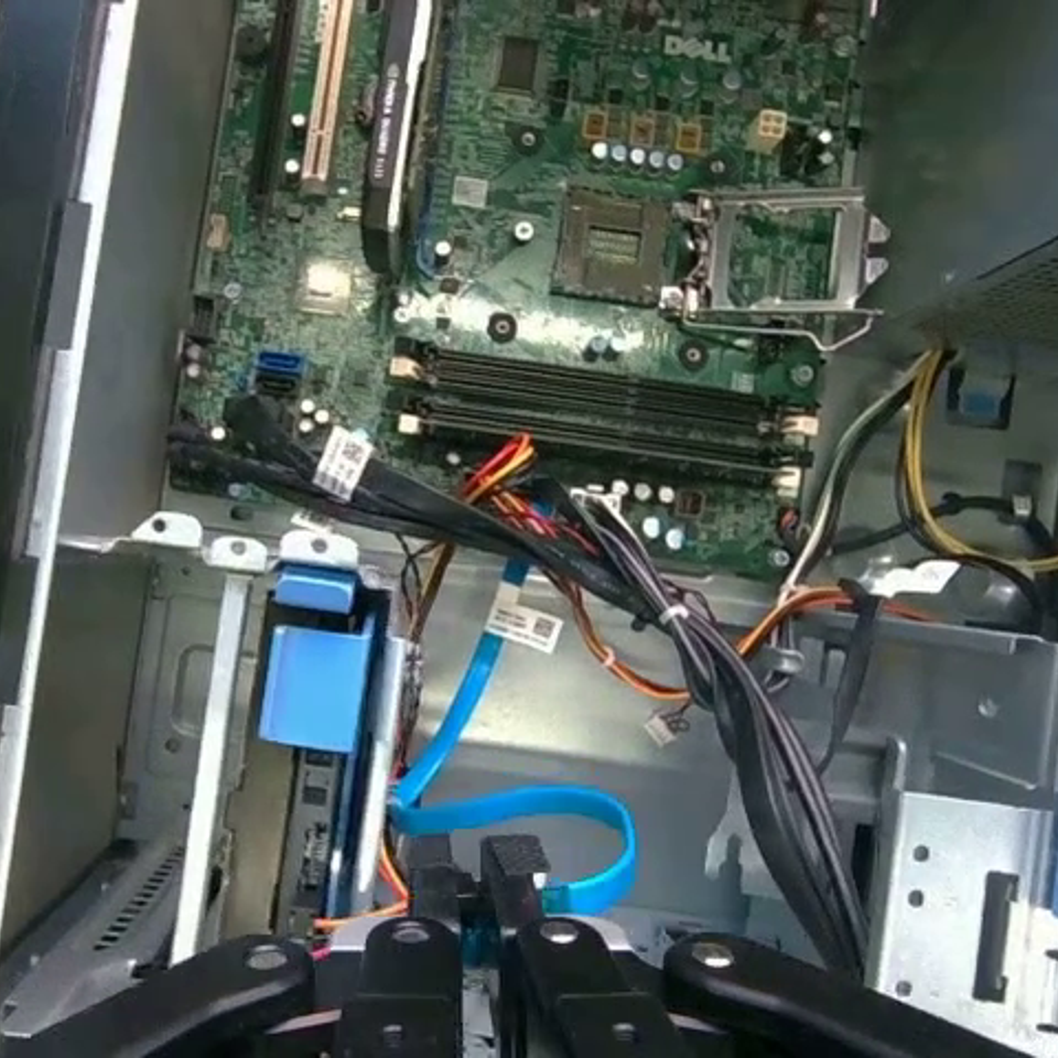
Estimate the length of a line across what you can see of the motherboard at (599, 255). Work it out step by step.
True size ≈ 24.4 cm
Edges: (212, 189), (853, 299)
Size in the image = sqrt((853 - 212)^2 + (299 - 189)^2) = 650 px
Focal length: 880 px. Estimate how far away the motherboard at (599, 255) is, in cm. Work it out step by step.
Depth = focal length * true size / size in the image = 880 * 24.4 / 650 = 33.0 cm
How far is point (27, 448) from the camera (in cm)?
18.2
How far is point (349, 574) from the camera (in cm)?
20.0
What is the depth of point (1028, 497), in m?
0.346
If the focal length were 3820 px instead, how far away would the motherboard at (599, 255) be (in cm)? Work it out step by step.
Depth = focal length * true size / size in the image = 3820 * 24.4 / 650 = 143.4 cm
